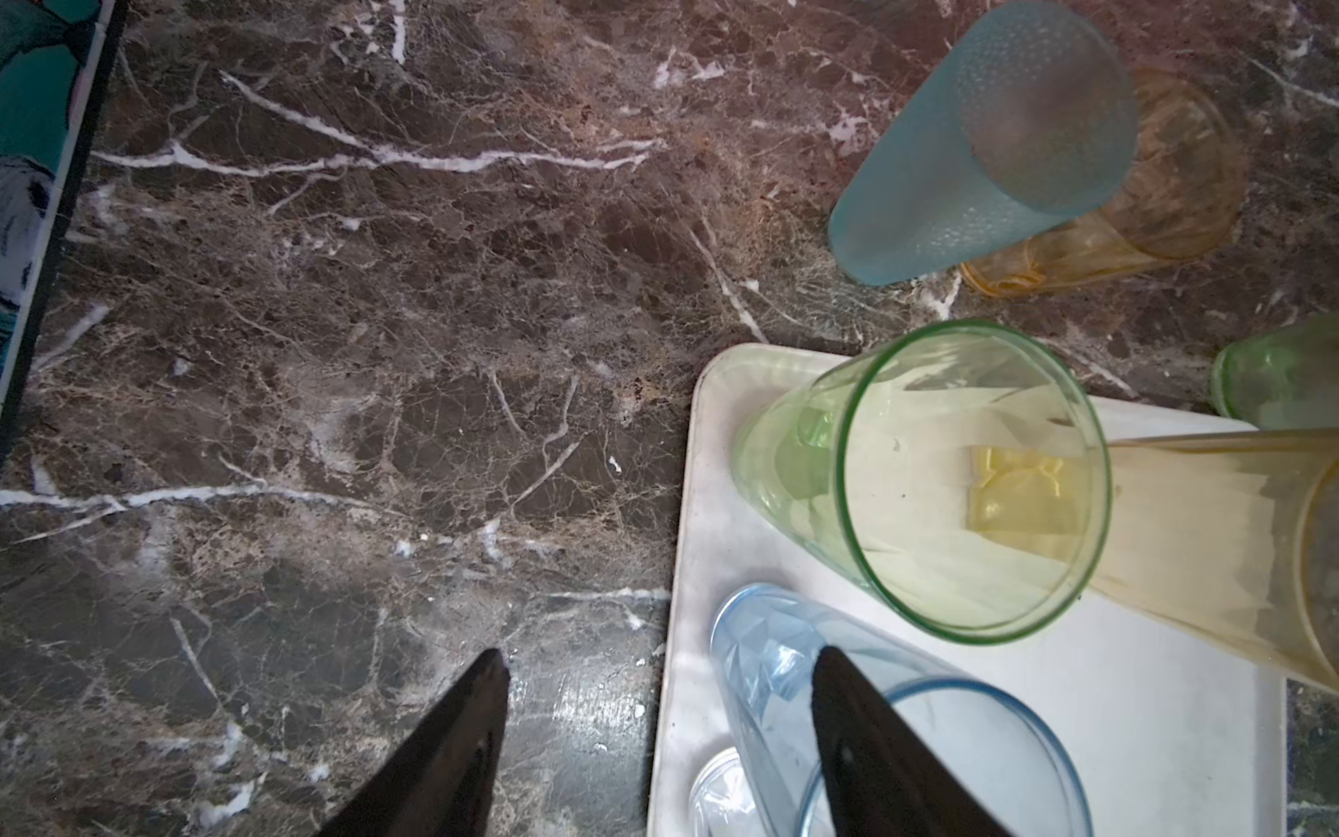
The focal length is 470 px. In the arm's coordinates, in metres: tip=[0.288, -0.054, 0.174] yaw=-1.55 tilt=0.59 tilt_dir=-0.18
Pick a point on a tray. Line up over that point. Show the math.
Tray: pixel (1164, 716)
Going straight down, the gripper lands at: (611, 542)
Offset right in the image ~ 0.336 m
Offset up in the image ~ -0.106 m
Image right, in the arm's axes = (cos(yaw), sin(yaw)) = (cos(-1.55), sin(-1.55)) = (0.021, -1.000)
Image up, in the arm's axes = (-sin(yaw), cos(yaw)) = (1.000, 0.021)
Move = offset right * image right + offset up * image up = 0.336 * (0.021, -1.000) + (-0.106) * (1.000, 0.021) = (-0.099, -0.338) m
Goal = tip + move = (0.288, -0.054) + (-0.099, -0.338) = (0.189, -0.392) m
Distance to move = sqrt((-0.099)**2 + (-0.338)**2) = 0.352 m
Lined up before the move (within 0.02 m)? 0.352 >= 0.02, so no
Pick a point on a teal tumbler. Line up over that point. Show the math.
Teal tumbler: pixel (1006, 149)
Going straight down, the gripper lands at: (611, 542)
Offset right in the image ~ 0.138 m
Offset up in the image ~ 0.145 m
Image right, in the arm's axes = (cos(yaw), sin(yaw)) = (cos(-1.55), sin(-1.55)) = (0.021, -1.000)
Image up, in the arm's axes = (-sin(yaw), cos(yaw)) = (1.000, 0.021)
Move = offset right * image right + offset up * image up = 0.138 * (0.021, -1.000) + 0.145 * (1.000, 0.021) = (0.148, -0.135) m
Goal = tip + move = (0.288, -0.054) + (0.148, -0.135) = (0.436, -0.189) m
Distance to move = sqrt(0.148**2 + (-0.135)**2) = 0.200 m
Lined up before the move (within 0.02 m)? 0.200 >= 0.02, so no
